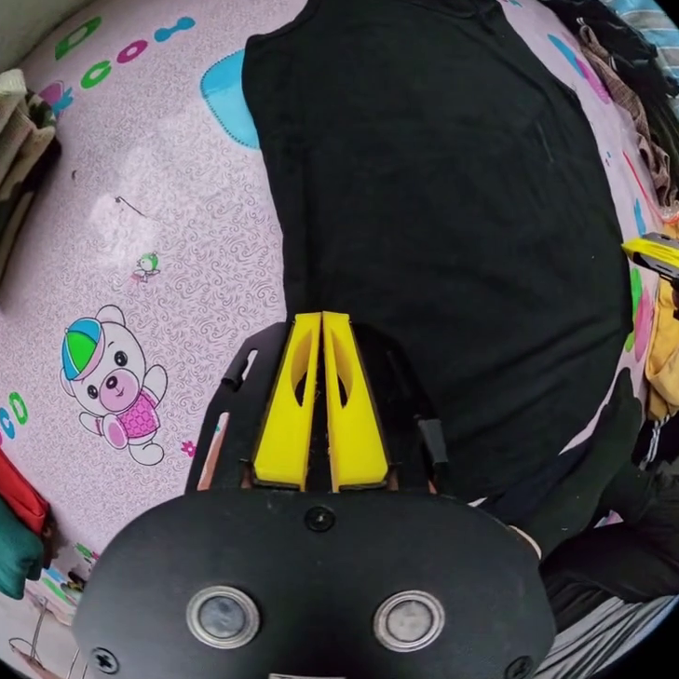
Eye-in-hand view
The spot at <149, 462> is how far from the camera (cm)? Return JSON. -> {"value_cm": 18.5}
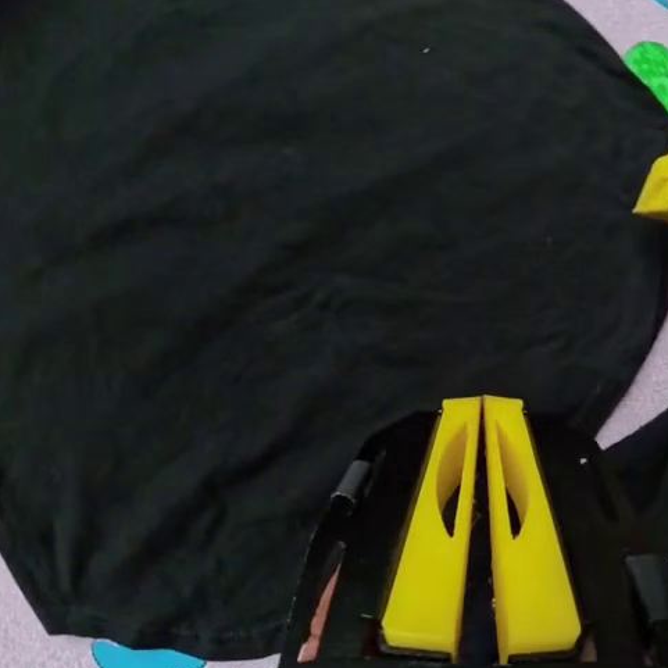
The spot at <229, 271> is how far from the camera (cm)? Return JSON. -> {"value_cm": 19.6}
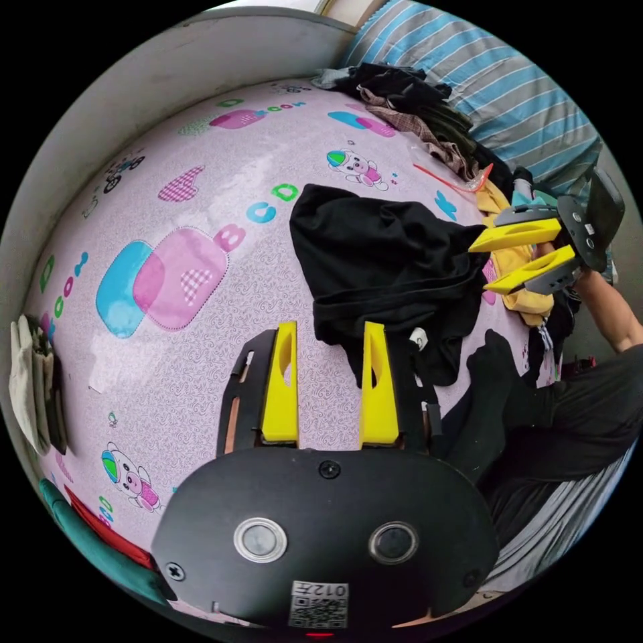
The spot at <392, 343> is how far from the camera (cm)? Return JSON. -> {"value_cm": 10.0}
